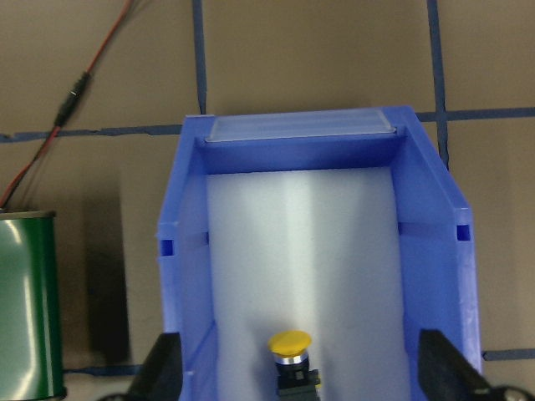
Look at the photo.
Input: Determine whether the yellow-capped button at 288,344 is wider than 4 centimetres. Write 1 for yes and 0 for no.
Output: 0
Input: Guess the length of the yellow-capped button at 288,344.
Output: 4 centimetres.
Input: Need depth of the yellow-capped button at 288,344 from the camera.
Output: 34 centimetres.
